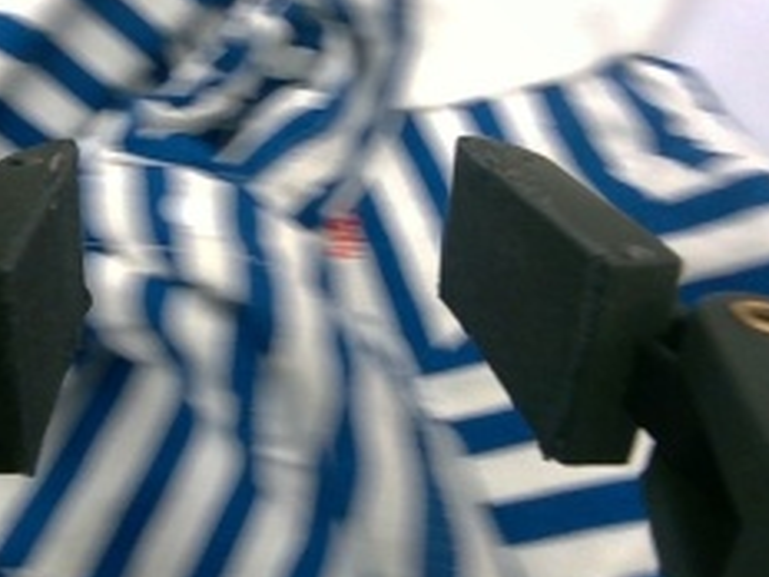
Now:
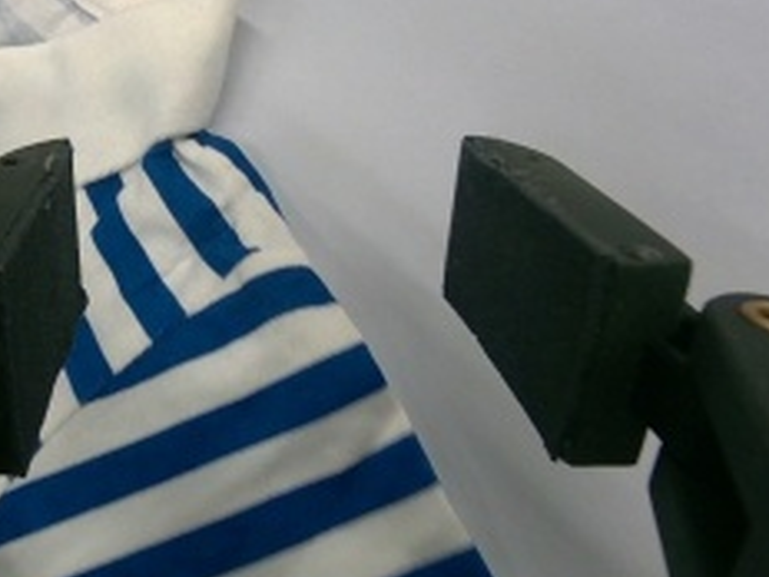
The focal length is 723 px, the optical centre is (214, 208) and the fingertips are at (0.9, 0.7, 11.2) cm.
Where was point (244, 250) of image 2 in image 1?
[700, 155]
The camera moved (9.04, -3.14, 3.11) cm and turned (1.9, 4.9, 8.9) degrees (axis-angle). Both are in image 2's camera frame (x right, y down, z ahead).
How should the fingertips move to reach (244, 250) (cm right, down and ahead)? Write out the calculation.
Match in image 1: (700, 155)
Lens distortion: small
With the camera's turn undone = (700, 155) rotated by (-1.9, -4.9, -8.9) degrees = (602, 115)
Disparity in x = 602 - 244 = 358 px
Pixels from centre = 602 - 214 = 388 px
Depth = (focal length · move right - pixels from centre · move ahead) / disparity = (723 · 9.04 - 388 · 3.11) / 358 = (6535.92 - 1206.68) / 358 = 5329.24 / 358 = 14.9 cm
Right of the camera = (x - centre x) · depth / focal length = (244 - 214) · 14.9 / 723 = 0.6 cm
Down from the camera = (y - centre y) · depth / focal length = (250 - 208) · 14.9 / 723 = 0.9 cm
Offset = (right, down, depth) - fingertips = (0.6, 0.9, 14.9) - (0.9, 0.7, 11.2) = (-0.3, 0.2, 3.7) cm
If I closed now, would that point be between the fingertips? no
